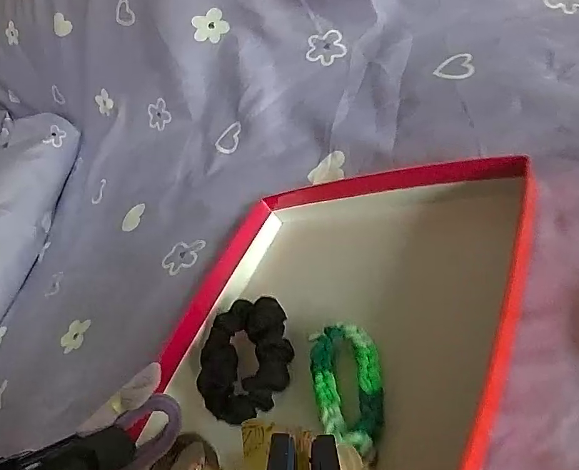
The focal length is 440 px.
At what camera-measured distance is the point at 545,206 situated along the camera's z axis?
0.703ft

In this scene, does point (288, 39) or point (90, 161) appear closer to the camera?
point (288, 39)

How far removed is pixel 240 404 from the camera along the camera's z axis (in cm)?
22.2

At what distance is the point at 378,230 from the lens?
27.7cm

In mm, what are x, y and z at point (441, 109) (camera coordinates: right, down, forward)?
(113, -100, 313)

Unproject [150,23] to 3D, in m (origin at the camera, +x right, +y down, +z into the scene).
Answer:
(-0.168, -0.271, 0.485)

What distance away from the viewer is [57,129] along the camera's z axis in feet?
2.133

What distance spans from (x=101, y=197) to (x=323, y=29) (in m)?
0.361

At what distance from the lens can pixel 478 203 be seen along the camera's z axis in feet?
0.783

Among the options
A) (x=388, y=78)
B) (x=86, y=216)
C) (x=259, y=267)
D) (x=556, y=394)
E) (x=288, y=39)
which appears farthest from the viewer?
(x=86, y=216)

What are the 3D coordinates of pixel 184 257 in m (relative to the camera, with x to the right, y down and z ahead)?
(-0.091, 0.018, 0.375)

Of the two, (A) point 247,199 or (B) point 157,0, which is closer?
(A) point 247,199

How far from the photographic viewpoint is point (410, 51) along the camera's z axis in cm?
37.3

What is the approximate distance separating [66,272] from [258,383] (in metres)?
0.388

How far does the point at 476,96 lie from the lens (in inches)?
11.71

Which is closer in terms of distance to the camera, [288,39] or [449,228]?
[449,228]

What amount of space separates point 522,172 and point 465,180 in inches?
1.49

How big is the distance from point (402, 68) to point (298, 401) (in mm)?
299

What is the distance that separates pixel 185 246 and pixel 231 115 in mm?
163

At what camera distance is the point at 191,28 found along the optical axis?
1.537 ft

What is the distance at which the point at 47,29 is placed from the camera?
55.1cm

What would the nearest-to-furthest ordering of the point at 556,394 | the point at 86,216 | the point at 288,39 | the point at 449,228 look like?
the point at 556,394 < the point at 449,228 < the point at 288,39 < the point at 86,216

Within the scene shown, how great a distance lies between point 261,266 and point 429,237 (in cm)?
13.1
